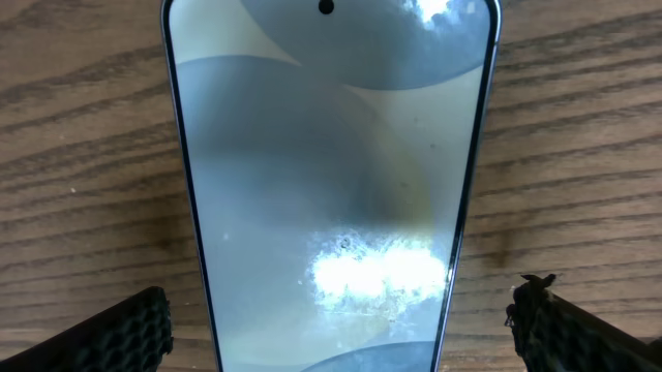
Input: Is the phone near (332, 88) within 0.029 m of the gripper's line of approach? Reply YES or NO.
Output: NO
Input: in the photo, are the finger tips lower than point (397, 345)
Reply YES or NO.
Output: NO
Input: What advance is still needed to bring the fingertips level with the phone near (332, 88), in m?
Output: 0.011 m
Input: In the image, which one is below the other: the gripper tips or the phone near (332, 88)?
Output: the gripper tips
